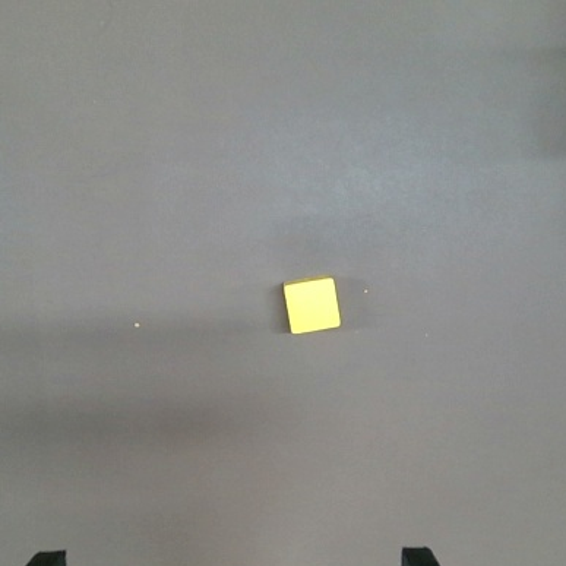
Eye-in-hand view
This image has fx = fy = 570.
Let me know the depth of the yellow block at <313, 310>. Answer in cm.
55.9
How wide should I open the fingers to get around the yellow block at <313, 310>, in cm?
5.0
